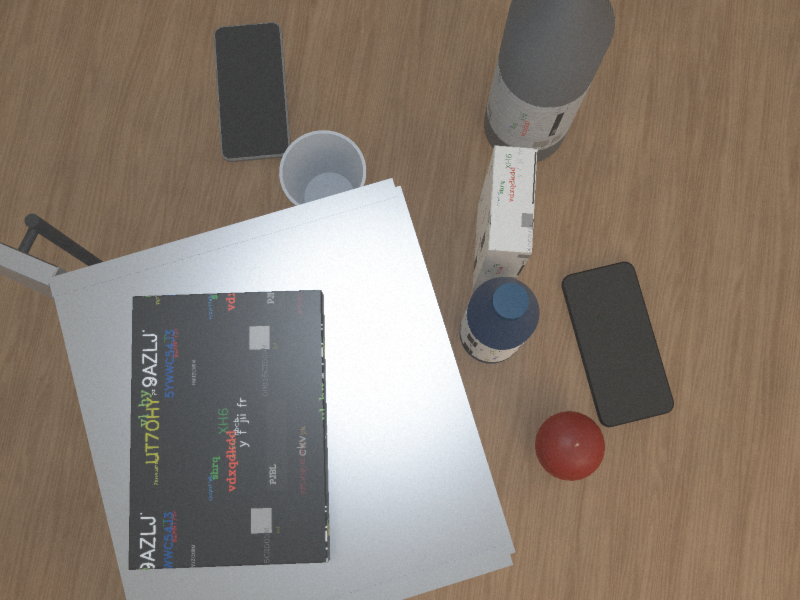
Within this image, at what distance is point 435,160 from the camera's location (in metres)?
0.992

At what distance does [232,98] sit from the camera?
39.24 inches

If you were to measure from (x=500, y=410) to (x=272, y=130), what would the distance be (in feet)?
1.232

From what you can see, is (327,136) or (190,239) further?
(327,136)

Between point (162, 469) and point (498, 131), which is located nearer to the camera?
point (162, 469)

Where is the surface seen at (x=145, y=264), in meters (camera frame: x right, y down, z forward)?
(-0.155, -0.022, 0.573)

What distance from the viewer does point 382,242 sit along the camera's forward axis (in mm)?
576

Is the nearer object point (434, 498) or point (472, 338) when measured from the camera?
point (434, 498)

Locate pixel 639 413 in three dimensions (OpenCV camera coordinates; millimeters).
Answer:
(238, 113, 936)

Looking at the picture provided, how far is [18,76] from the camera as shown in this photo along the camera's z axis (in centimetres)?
101.1

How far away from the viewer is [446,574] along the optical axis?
54.0 cm

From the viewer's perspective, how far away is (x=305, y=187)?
0.981m

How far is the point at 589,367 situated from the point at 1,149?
2.149ft

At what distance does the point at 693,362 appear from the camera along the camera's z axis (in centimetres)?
95.3

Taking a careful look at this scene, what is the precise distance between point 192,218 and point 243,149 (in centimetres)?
9.0

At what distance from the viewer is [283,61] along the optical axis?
1.005 meters

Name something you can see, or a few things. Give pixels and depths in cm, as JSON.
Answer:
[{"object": "box", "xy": [505, 214], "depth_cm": 79.3}, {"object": "cup", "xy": [321, 167], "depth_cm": 97.3}]

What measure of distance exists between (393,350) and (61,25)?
0.670m
